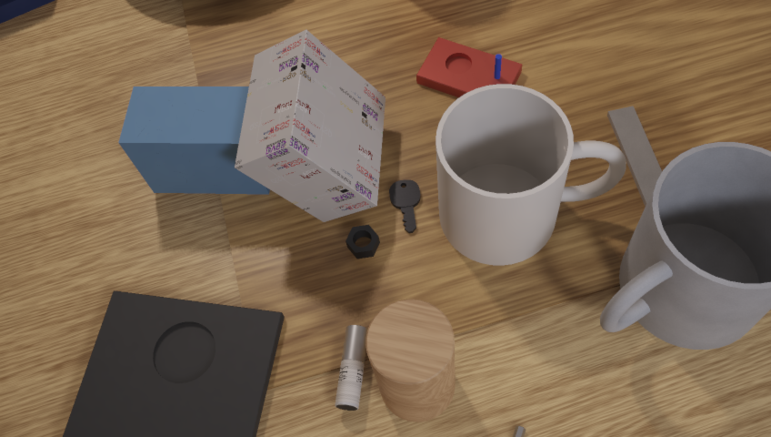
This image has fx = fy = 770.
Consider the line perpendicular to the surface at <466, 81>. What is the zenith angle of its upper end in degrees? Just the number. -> 0
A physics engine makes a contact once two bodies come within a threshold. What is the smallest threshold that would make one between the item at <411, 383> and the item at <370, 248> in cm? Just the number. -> 7
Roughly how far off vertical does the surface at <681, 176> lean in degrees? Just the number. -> 0
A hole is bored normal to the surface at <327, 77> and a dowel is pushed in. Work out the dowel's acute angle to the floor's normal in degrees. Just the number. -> 58
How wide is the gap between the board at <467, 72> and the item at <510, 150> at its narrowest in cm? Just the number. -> 4
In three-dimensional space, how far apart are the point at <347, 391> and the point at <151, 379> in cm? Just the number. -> 12
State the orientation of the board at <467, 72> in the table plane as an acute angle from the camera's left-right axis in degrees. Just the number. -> 26
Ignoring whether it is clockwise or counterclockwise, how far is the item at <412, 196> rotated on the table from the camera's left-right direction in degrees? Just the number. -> 83
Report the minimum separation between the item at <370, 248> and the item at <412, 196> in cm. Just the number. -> 2
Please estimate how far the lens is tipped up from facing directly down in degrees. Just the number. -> 28
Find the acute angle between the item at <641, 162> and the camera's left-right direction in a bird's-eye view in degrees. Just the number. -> 79
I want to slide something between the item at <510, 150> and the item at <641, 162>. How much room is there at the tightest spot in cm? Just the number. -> 4
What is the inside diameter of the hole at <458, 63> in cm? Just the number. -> 2
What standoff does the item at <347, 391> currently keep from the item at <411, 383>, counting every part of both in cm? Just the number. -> 1
